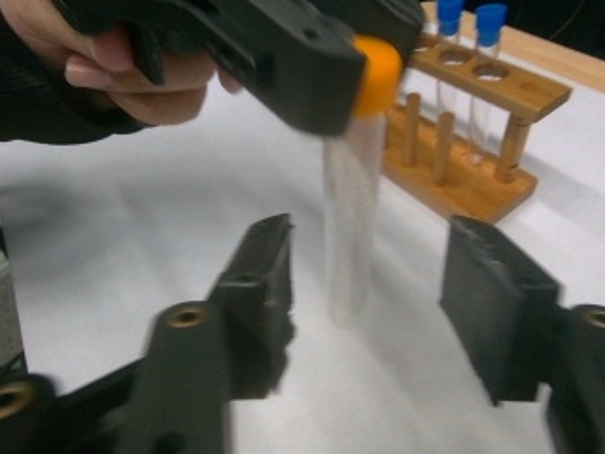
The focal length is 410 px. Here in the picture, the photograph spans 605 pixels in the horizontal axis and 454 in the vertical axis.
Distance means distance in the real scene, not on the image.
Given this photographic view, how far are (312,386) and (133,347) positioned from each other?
0.112m

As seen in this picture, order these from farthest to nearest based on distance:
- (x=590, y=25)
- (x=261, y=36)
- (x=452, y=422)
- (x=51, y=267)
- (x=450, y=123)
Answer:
1. (x=590, y=25)
2. (x=51, y=267)
3. (x=450, y=123)
4. (x=452, y=422)
5. (x=261, y=36)

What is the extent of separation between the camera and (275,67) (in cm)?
8.8

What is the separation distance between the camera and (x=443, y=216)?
286 millimetres

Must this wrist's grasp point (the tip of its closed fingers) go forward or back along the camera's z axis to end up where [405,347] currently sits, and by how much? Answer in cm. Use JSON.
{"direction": "forward", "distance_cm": 11.5}

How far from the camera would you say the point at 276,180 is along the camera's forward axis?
0.337 m

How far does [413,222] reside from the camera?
28.8cm

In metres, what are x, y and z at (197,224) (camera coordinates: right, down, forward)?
(-0.078, -0.002, 0.315)

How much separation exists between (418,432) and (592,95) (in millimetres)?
351

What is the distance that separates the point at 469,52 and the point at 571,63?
10.66 inches

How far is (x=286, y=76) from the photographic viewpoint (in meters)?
0.087

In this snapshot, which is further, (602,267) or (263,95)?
(602,267)

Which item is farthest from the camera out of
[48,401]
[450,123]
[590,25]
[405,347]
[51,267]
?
[590,25]

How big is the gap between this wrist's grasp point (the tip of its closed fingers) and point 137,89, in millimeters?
113

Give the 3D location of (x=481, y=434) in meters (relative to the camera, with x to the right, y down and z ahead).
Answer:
(0.086, 0.100, 0.192)

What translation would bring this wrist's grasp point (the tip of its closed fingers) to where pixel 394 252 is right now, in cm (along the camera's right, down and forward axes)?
(4.6, 1.1, 16.1)

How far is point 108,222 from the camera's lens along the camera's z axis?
328mm

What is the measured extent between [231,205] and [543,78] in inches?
9.05

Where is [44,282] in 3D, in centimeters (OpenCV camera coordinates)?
(-17.8, 3.9, 29.5)

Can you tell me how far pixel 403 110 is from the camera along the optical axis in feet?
1.170

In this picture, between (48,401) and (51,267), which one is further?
(51,267)

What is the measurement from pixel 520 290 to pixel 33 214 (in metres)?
0.380

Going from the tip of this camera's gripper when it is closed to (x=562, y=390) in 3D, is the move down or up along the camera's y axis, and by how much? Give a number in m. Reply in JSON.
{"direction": "down", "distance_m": 0.020}

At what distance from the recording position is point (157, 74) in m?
0.136

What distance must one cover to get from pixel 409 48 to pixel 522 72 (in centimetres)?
19.3

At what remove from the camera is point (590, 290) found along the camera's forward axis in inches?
9.24

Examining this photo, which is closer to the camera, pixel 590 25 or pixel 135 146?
pixel 135 146
